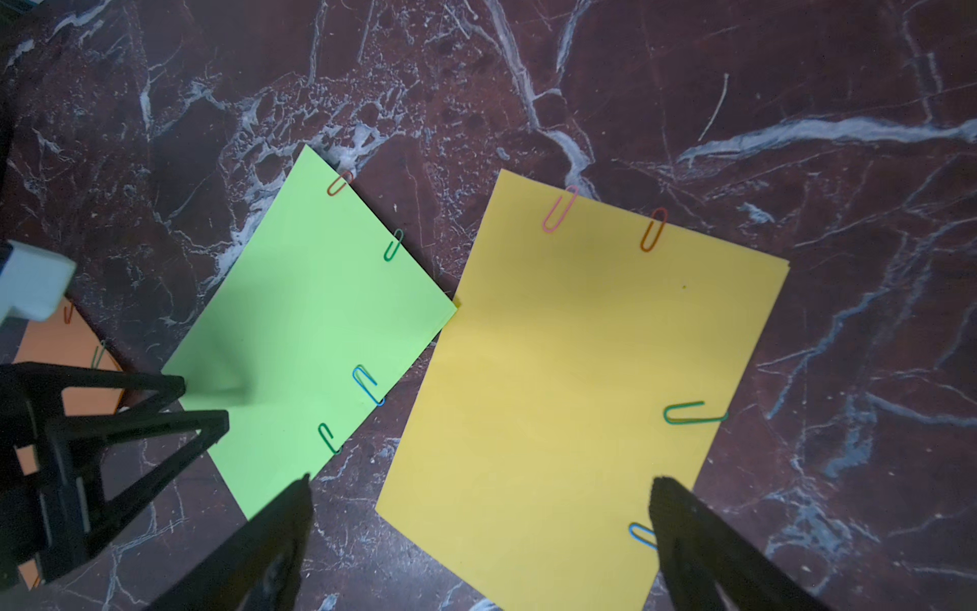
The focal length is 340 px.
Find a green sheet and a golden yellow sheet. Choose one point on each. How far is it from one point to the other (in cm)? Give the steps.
Green sheet: pixel (313, 308), depth ≈ 23.8 cm
Golden yellow sheet: pixel (595, 332), depth ≈ 18.5 cm
Offset in the image plane ≈ 17.8 cm
Depth offset = 23.8 - 18.5 = 5.3 cm
Straight-line distance = √(offset in the image plane² + depth offset²) = √(17.8² + 5.3²) = 18.6 cm
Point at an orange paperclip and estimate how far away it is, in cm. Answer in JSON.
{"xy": [347, 181], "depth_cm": 23.7}
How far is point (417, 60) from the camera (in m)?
0.227
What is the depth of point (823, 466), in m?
0.156
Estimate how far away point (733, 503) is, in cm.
16.4
